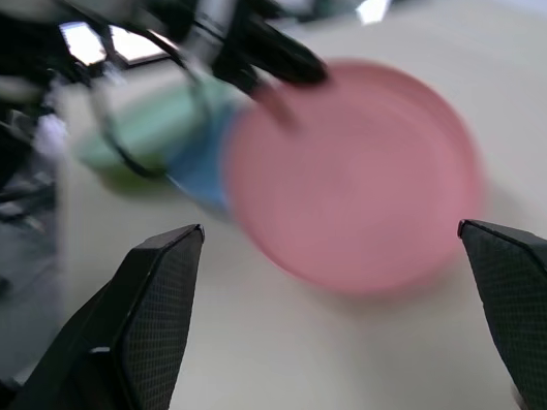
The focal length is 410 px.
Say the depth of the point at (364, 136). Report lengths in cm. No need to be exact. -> 32 centimeters
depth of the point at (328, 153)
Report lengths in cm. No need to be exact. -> 32 centimeters
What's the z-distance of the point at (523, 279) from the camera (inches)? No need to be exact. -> 3 inches
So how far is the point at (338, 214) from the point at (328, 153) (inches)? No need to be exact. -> 2 inches
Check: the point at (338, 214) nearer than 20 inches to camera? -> yes
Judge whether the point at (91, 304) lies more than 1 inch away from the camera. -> yes
